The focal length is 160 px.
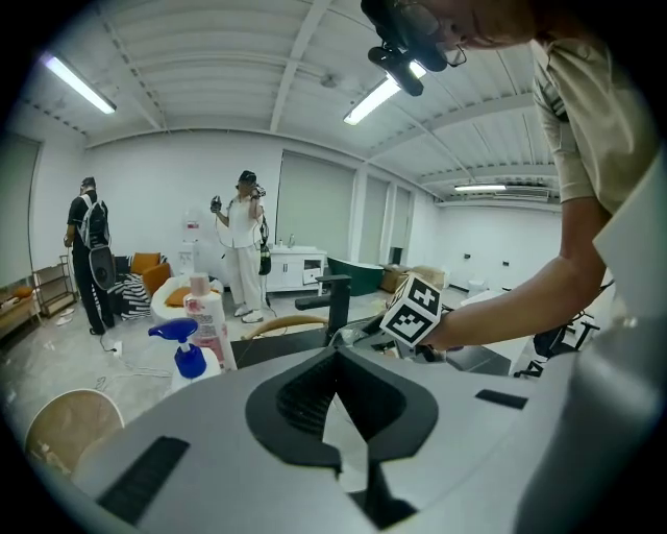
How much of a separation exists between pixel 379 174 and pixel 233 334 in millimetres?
4027

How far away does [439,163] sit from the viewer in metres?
2.556

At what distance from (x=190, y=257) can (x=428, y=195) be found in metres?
5.783

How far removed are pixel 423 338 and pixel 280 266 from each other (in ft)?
7.358

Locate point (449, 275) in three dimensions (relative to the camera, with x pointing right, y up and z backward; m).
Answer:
(3.647, -0.240, -4.214)

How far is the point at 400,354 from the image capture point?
0.242m

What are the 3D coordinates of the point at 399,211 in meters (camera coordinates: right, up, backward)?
(1.793, 1.519, -3.856)

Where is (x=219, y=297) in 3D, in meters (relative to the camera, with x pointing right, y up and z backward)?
(-0.191, -0.050, -0.230)

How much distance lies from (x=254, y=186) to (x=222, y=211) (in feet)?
3.861

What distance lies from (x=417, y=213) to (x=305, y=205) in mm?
3125

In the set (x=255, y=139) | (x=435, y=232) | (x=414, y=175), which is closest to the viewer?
(x=255, y=139)

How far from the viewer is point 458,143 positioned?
176.5cm

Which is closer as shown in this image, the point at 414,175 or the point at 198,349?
the point at 198,349

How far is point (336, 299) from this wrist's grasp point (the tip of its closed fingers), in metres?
0.321

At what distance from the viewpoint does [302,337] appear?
43.1 cm

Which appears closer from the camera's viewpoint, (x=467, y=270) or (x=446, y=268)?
(x=467, y=270)

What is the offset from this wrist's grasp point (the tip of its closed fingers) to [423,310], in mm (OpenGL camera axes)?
(120, -6, -88)

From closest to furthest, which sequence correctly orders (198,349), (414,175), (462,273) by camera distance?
(198,349) < (414,175) < (462,273)

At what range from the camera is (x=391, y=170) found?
3071 mm

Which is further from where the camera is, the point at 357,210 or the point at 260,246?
the point at 357,210

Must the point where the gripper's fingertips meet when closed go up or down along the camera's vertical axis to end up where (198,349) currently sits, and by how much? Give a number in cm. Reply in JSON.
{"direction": "down", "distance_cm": 3.3}

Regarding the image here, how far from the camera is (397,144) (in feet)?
6.862

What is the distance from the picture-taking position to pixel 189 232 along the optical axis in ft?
5.772

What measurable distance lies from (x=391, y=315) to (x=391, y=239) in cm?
407.4

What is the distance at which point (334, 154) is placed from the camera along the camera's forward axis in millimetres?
2729

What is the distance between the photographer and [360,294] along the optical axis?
2992 mm

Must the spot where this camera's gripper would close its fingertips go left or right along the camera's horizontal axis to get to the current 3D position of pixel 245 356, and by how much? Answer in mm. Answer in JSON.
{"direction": "left", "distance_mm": 218}
